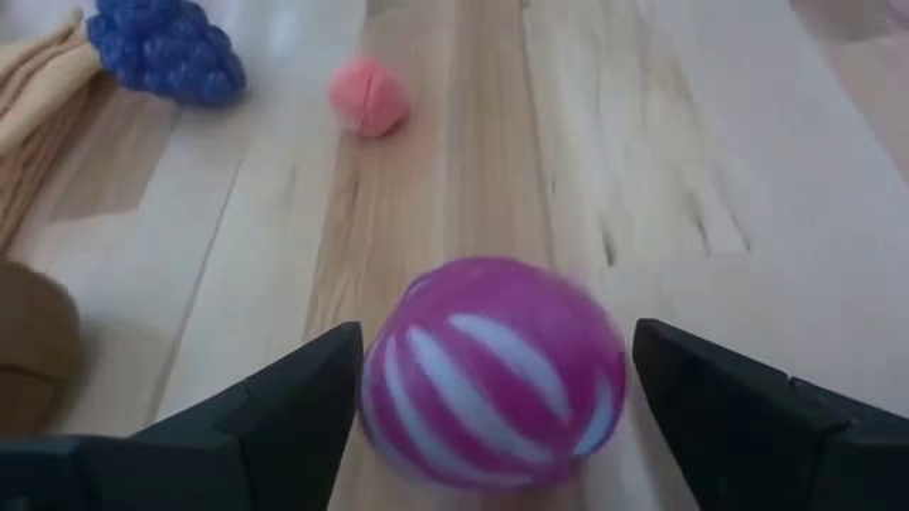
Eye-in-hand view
What about the ball located at (493, 371), within 50 millimetres of the jaw tips?

Yes.

